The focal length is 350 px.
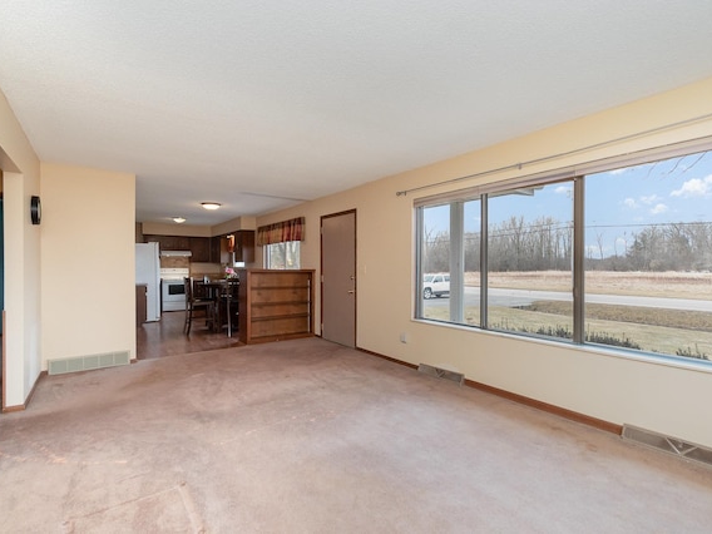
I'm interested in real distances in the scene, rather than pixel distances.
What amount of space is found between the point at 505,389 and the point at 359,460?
176 cm

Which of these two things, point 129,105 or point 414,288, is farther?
point 414,288

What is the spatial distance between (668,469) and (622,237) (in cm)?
157

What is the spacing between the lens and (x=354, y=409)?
301 centimetres

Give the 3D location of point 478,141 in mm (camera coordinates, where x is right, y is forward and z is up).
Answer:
(1131, 3317, 1171)

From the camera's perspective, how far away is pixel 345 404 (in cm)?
312

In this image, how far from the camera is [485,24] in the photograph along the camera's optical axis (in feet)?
5.67

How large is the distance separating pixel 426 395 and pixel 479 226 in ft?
5.89

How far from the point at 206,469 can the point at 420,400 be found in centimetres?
188

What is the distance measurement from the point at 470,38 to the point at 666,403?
262 centimetres

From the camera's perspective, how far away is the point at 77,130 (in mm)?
2947

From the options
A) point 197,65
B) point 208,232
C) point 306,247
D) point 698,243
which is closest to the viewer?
point 197,65

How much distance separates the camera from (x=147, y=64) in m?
1.99

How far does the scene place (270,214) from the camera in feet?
25.0

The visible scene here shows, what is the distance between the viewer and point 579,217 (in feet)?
9.71

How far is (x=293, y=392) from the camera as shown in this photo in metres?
3.38

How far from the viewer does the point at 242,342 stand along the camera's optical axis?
5.58 m

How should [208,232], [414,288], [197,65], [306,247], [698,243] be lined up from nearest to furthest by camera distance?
[197,65] → [698,243] → [414,288] → [306,247] → [208,232]

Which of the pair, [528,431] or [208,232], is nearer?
[528,431]

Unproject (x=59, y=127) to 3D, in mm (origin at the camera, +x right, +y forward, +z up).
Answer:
(-2476, 2869, 1165)

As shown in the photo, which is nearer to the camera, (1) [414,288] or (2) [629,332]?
(2) [629,332]

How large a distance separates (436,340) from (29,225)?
4.22 m

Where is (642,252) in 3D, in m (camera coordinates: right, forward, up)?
(2.12, 2.69, 0.11)
